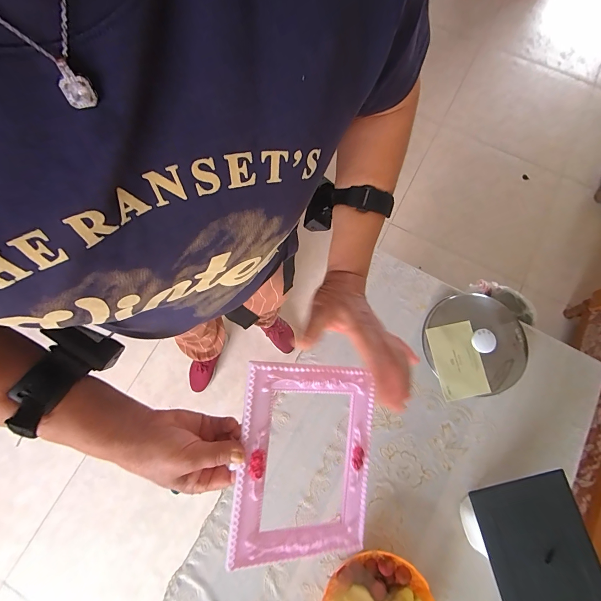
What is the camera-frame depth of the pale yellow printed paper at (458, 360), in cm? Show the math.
Edge pixels: (445, 325), (467, 398)
Real size across the view ≈ 15.9 cm
Size in the image = √((467 − 445)² + (398 − 325)²) = 76 px
Focal length ≈ 320 px
Distance from the camera = focal length × real size / size in the image = 320 × 15.9 / 76 = 66.9 cm
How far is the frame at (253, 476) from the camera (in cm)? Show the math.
Edge pixels: (306, 364), (291, 559)
Real size across the view ≈ 21.8 cm
Size in the image = √((306 − 291)² + (559 − 364)²) = 196 px
Distance from the camera = focal length × real size / size in the image = 320 × 21.8 / 196 = 35.6 cm
